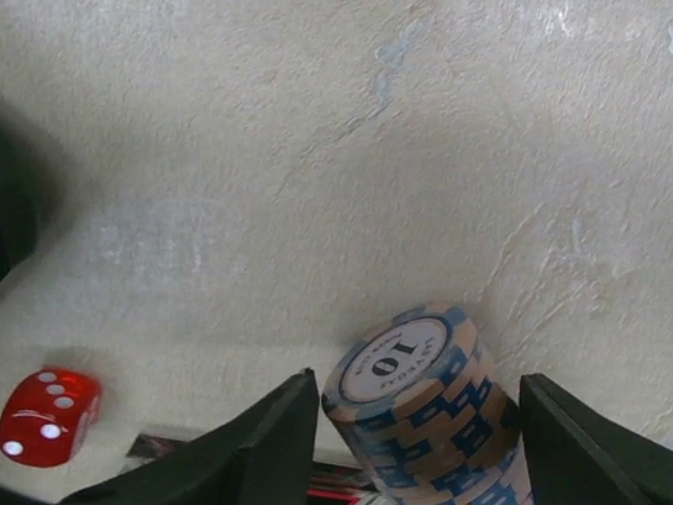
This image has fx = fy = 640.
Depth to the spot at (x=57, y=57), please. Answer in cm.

14.9 cm

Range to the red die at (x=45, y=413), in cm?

16.6 cm

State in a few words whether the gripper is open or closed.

Open, around the chips

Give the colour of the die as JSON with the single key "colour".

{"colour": "red"}

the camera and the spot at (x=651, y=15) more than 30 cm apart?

no

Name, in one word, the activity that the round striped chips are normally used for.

Gambling

